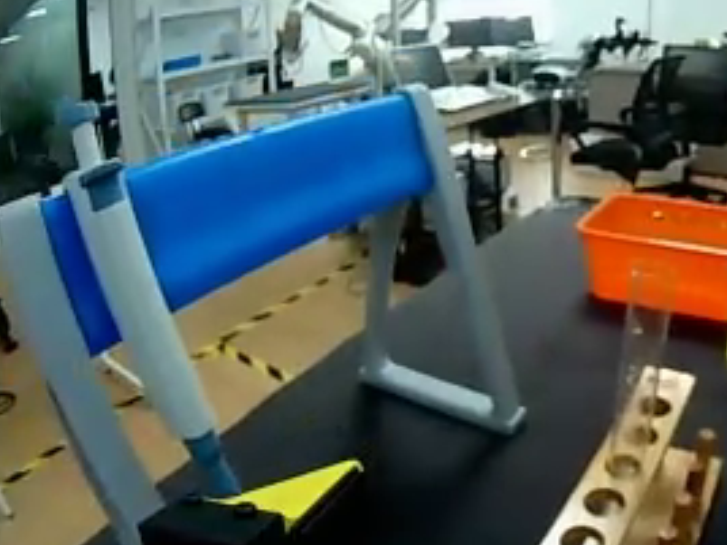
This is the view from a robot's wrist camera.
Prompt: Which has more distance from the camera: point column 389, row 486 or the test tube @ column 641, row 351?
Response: point column 389, row 486

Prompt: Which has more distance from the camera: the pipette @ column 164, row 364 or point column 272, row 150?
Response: point column 272, row 150

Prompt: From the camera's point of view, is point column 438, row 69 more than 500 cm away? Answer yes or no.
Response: No

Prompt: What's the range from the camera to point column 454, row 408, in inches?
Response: 18.9

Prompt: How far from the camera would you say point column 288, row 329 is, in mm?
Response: 2302

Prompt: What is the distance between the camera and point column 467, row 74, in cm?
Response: 523.5

